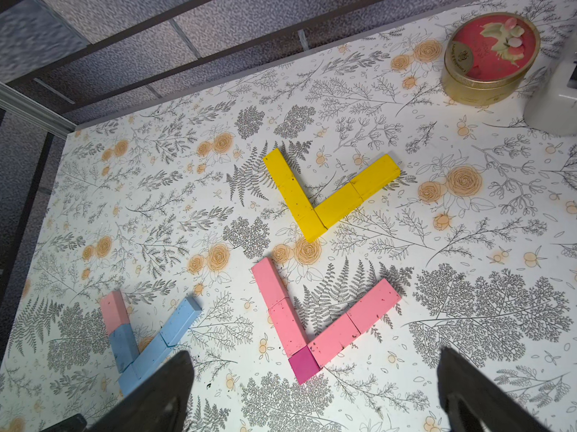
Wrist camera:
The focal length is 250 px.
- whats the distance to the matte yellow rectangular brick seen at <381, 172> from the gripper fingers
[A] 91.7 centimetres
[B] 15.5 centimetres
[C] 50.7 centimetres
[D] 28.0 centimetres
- D
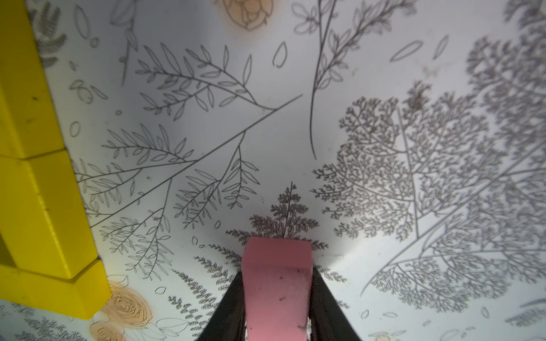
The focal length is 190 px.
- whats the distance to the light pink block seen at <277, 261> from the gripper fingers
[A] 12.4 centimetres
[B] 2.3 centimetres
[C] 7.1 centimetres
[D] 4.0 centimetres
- B
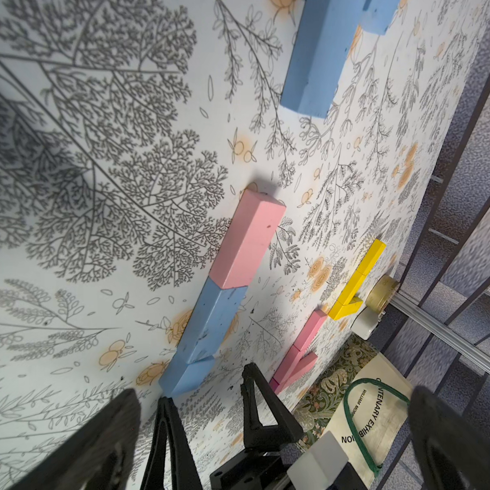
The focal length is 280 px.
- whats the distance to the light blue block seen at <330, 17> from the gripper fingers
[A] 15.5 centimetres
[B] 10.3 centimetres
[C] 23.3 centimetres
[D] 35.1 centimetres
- A
